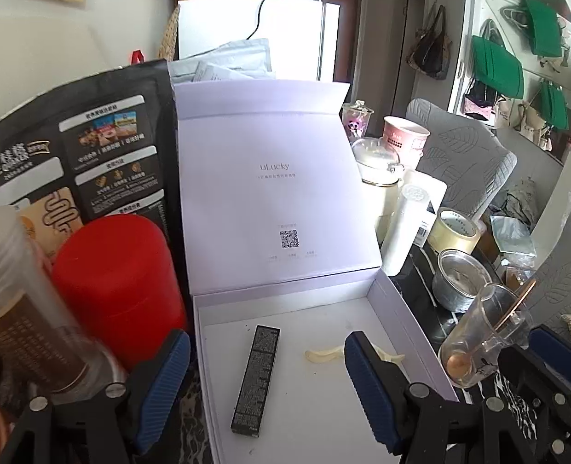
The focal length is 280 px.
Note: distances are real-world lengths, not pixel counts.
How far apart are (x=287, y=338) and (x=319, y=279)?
0.249 ft

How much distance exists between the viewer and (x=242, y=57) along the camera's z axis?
0.428 m

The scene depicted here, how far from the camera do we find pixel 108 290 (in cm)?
16.0

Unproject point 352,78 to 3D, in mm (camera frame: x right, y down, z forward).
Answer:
(922, -2065, 3317)

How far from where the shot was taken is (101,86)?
7.67 inches

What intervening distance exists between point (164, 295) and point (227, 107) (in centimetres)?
24.8

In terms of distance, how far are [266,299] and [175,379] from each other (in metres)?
0.217

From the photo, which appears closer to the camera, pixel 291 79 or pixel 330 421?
pixel 330 421

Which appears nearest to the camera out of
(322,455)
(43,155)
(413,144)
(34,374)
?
(34,374)

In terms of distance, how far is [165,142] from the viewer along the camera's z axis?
261mm

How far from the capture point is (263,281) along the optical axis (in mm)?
289

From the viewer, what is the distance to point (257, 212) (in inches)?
12.18

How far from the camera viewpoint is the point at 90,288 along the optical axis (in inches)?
6.12

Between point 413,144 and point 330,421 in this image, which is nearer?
point 330,421

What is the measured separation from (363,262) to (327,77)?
2.580 feet

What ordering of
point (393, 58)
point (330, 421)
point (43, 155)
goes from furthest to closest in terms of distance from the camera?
point (393, 58) → point (330, 421) → point (43, 155)

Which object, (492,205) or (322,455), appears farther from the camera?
(492,205)

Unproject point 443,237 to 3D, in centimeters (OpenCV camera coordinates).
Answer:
(28.0, 0.4, 44.5)

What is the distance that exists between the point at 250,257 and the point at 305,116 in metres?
0.211

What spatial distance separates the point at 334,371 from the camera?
0.272m

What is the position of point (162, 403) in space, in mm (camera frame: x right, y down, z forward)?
(-39, 55, 72)

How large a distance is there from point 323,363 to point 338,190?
203 mm

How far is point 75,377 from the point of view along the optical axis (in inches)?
4.67
